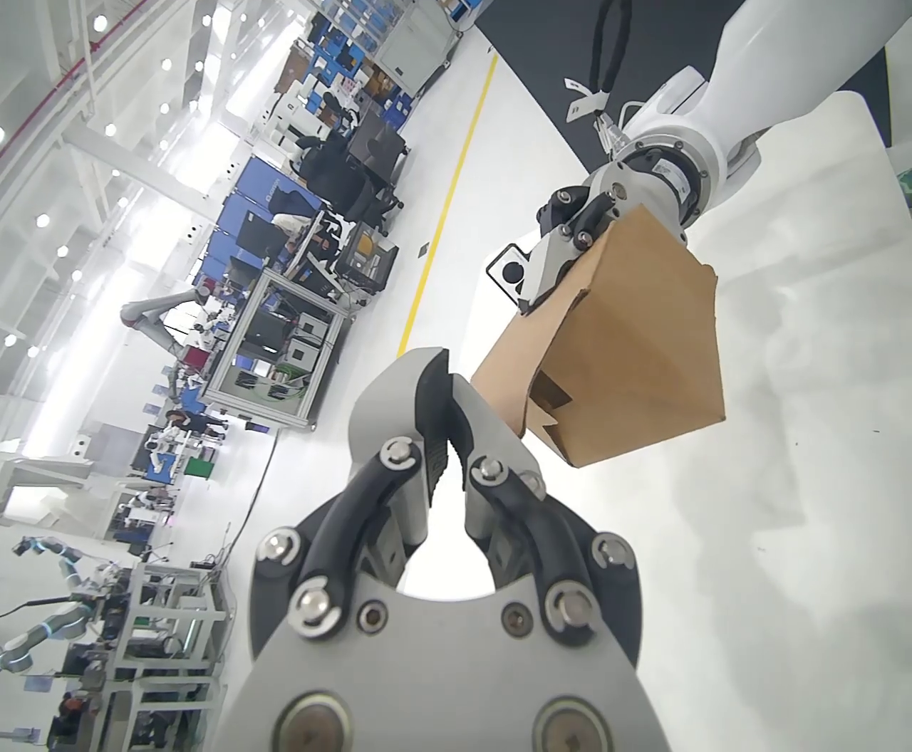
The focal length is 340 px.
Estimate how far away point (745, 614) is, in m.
0.256
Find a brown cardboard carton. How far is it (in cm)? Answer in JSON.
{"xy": [613, 367], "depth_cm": 14.7}
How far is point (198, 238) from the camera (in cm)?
563.5
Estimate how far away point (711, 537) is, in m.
0.296
